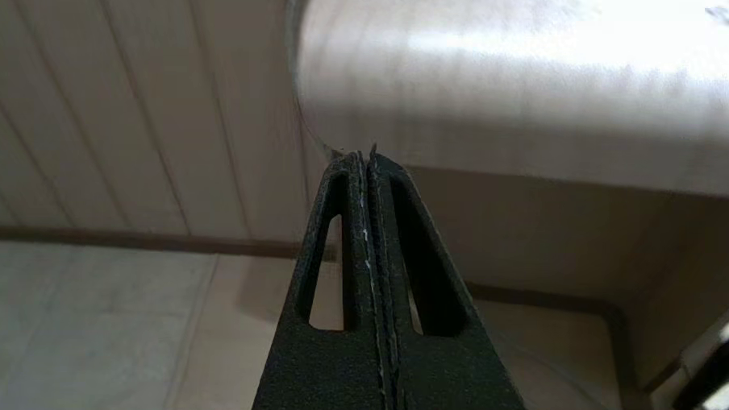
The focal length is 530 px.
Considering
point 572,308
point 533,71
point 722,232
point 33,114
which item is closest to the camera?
point 533,71

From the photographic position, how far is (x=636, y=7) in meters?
0.27

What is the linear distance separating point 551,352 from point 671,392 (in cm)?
17.9

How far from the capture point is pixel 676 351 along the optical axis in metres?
0.79

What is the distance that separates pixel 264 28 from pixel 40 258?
0.83 metres

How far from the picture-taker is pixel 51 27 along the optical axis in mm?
709

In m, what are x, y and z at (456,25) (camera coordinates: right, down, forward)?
(0.045, -0.090, 0.263)

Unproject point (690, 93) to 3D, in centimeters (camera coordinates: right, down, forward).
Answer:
(14.5, -5.0, 24.5)

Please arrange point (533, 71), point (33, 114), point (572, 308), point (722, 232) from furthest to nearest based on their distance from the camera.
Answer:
point (572, 308) → point (33, 114) → point (722, 232) → point (533, 71)

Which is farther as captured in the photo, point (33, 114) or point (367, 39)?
point (33, 114)

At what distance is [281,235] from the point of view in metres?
1.07

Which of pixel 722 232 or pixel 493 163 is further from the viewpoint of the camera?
pixel 722 232

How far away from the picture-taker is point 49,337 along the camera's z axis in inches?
40.27

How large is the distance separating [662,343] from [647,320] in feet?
0.17

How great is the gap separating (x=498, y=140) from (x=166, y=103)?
67.4 centimetres

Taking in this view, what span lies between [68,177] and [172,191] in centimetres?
20.8

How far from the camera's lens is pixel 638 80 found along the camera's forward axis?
0.812ft

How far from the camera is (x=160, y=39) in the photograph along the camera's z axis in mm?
719

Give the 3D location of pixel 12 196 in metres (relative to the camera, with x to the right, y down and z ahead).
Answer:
(-0.734, -0.018, 1.026)

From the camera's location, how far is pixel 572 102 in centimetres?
25.4

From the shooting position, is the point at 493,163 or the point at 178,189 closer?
the point at 493,163

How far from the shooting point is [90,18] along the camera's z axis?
69.5 centimetres

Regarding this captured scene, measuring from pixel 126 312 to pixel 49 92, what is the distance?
48.5 cm
